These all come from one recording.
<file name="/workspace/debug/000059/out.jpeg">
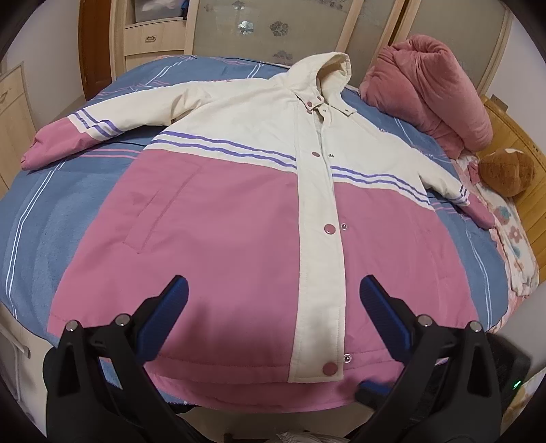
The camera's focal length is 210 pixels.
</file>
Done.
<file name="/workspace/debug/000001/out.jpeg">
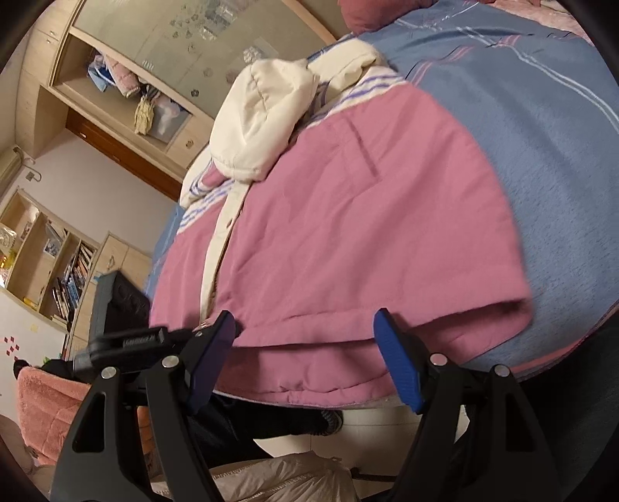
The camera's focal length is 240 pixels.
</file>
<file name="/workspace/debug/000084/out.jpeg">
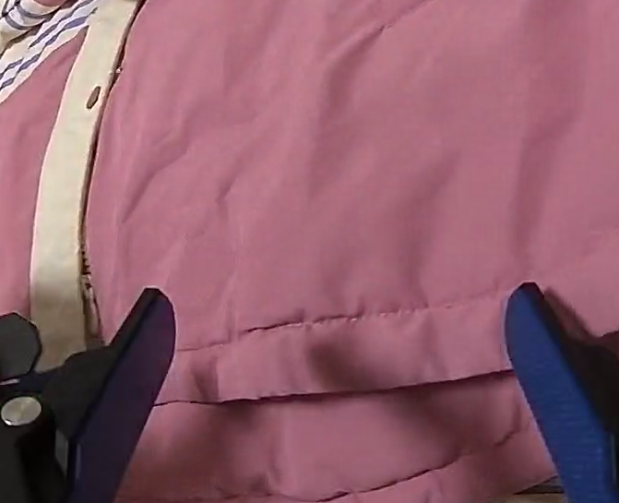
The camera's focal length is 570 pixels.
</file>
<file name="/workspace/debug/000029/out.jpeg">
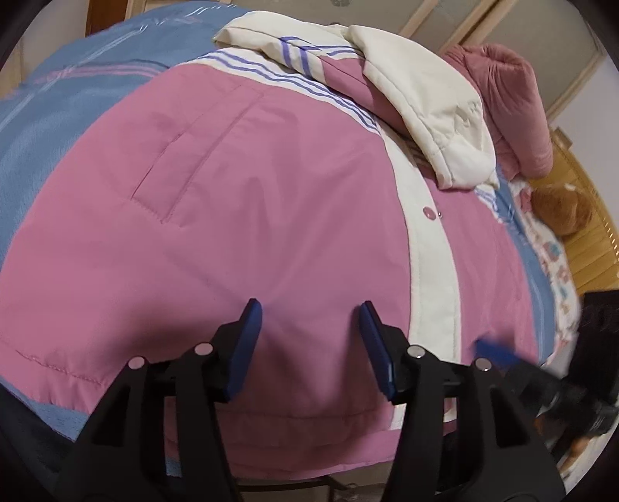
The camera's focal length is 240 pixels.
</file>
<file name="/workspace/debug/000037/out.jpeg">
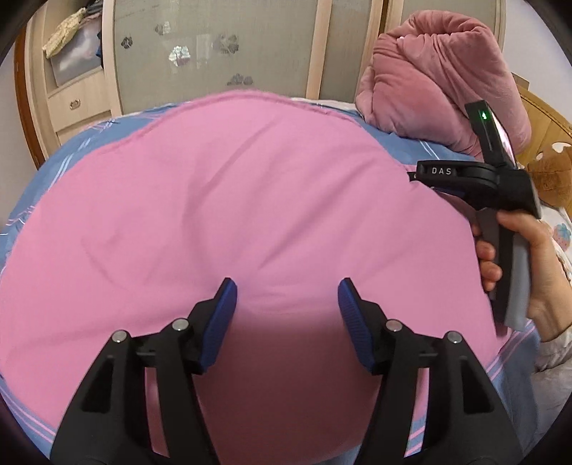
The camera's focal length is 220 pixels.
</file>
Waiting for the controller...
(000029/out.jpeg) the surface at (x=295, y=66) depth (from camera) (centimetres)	21
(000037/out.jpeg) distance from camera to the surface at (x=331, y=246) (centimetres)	13
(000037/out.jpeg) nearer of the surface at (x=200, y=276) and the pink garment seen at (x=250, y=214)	surface at (x=200, y=276)
